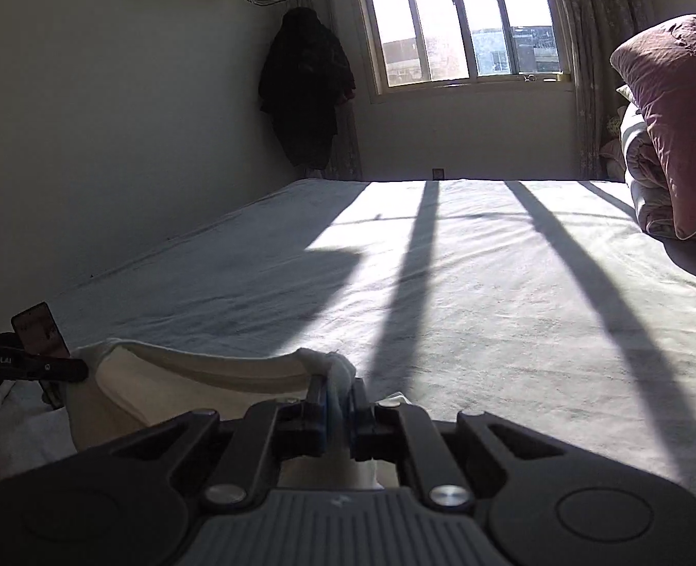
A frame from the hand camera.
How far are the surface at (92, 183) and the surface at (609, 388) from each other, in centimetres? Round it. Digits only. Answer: 189
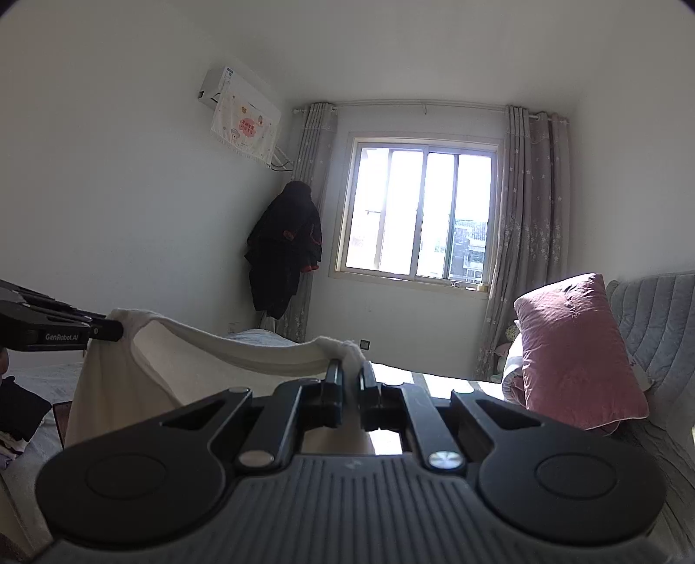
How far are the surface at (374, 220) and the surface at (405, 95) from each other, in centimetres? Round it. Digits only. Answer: 123
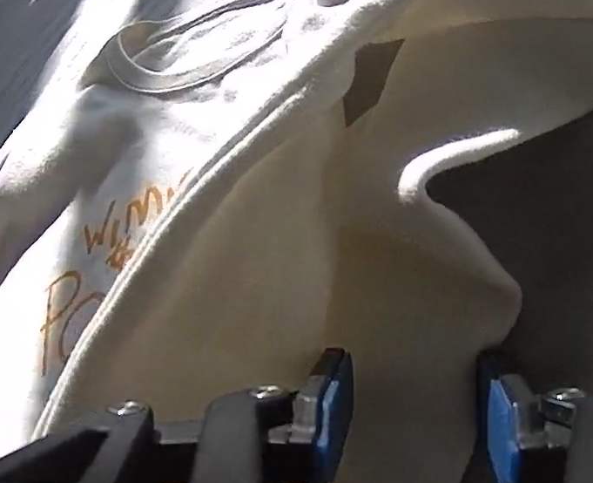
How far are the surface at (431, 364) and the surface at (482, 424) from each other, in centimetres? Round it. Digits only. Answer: 2
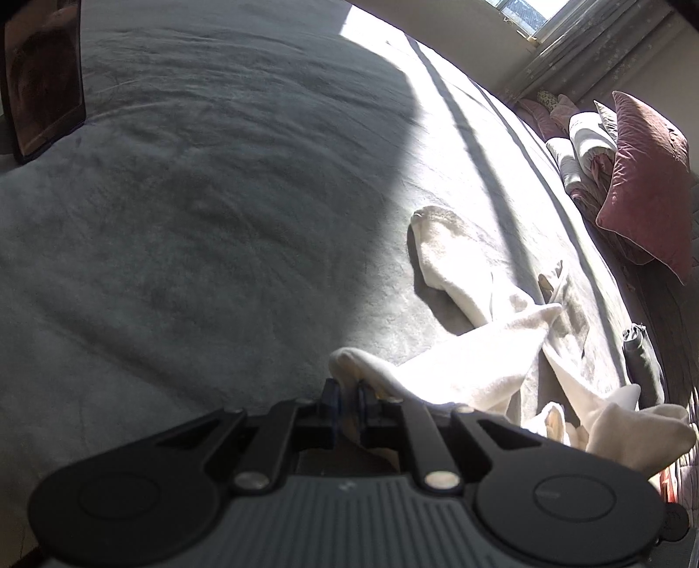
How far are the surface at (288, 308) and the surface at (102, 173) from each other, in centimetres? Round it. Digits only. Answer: 15
